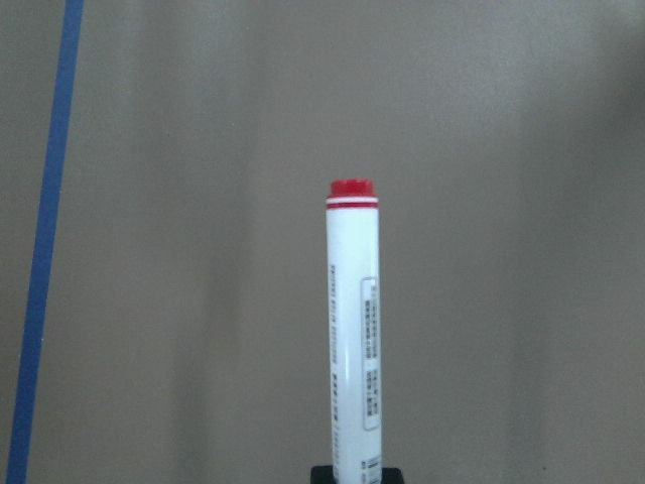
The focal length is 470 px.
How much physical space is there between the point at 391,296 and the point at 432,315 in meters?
0.026

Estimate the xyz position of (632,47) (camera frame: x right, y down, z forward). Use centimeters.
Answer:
(18.6, -11.8, 27.9)

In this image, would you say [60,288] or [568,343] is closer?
[60,288]

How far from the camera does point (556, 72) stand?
275 mm

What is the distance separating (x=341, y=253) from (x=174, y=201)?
160mm

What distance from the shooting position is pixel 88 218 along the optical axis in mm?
252

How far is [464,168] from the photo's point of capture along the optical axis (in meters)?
0.269

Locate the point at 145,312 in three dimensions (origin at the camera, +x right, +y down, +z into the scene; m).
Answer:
(-0.095, 0.037, 0.252)

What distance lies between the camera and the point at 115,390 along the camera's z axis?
0.250 m

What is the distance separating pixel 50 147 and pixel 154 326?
11.1cm

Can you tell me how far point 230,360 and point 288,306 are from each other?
0.043 metres

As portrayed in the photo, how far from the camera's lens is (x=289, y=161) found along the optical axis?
10.29 inches

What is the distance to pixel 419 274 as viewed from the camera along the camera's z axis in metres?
0.265

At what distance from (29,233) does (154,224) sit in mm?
65

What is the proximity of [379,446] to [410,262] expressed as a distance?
14.7 cm

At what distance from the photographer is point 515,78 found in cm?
27.3

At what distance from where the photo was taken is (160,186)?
255 millimetres

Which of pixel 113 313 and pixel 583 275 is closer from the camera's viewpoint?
pixel 113 313

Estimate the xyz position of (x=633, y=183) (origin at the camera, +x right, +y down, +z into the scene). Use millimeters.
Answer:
(184, -36, 276)

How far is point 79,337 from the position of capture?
24.9 cm
